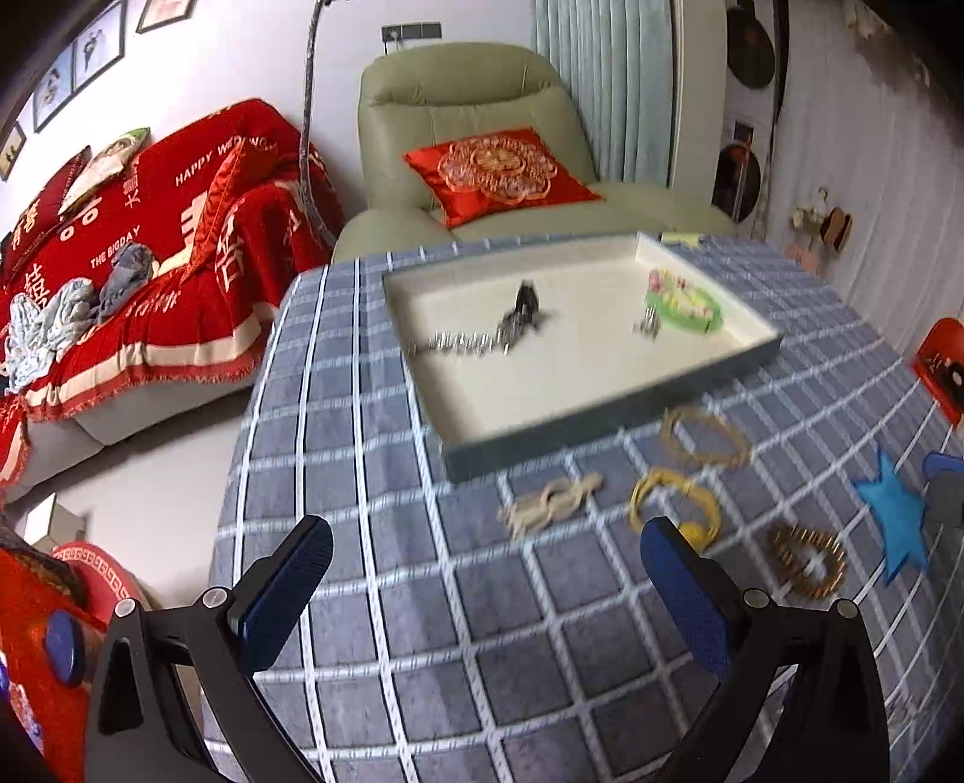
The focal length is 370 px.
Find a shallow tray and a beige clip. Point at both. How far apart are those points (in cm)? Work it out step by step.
Shallow tray: at (603, 422), depth ≈ 20.2 cm
Beige clip: at (552, 503), depth ≈ 18.4 cm
Gap across the image ≈ 5.2 cm
Depth gap = 20.2 - 18.4 = 1.8 cm
Total distance = sqrt(gap across the image^2 + depth gap^2) = sqrt(5.2^2 + 1.8^2) = 5.5 cm
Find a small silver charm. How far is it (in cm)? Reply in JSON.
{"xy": [648, 323], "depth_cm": 27.9}
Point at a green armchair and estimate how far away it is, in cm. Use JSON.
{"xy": [470, 109], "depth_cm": 90.3}
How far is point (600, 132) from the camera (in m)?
1.019
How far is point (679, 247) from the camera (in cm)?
42.2
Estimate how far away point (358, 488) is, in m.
0.198
